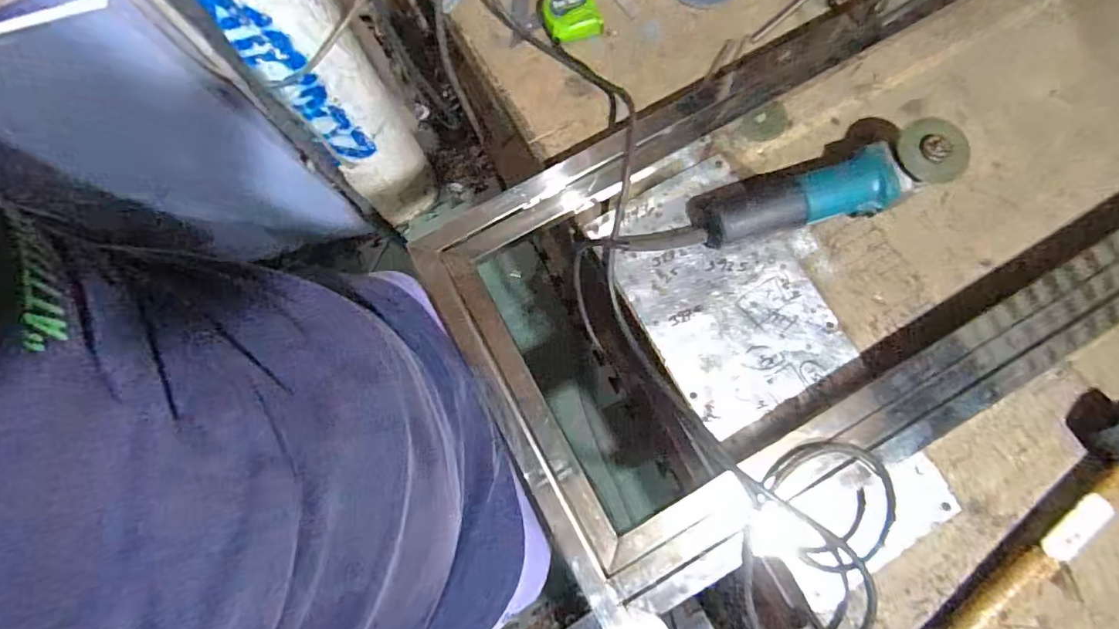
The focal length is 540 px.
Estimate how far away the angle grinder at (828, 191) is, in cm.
60.0
